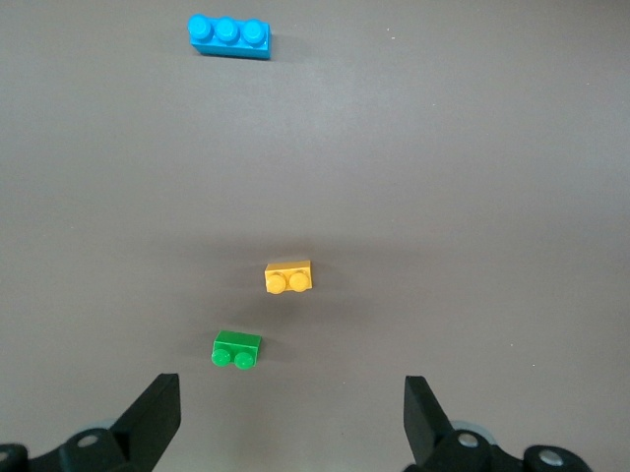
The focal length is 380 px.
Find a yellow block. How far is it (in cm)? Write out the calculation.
Pixel: (283, 275)
Endpoints: (266, 279), (310, 275)
Size in pixels = √((310 − 266)² + (279 − 275)²) = 44 px
Actual size ≈ 5.9 cm
Depth = focal length × actual size / size in pixels = 380 × 5.9 / 44 = 51.0 cm
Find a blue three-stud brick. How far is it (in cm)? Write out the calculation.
Pixel: (218, 36)
Endpoints: (190, 33), (271, 39)
Size in pixels = √((271 − 190)² + (39 − 33)²) = 81 px
Actual size ≈ 9.4 cm
Depth = focal length × actual size / size in pixels = 380 × 9.4 / 81 = 44.1 cm
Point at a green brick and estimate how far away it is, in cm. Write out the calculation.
Pixel: (237, 348)
Endpoints: (214, 347), (257, 353)
Size in pixels = √((257 − 214)² + (353 − 347)²) = 43 px
Actual size ≈ 6.0 cm
Depth = focal length × actual size / size in pixels = 380 × 6.0 / 43 = 53.0 cm
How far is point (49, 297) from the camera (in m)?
0.552
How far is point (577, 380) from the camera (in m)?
0.602
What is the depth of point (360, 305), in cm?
56.8
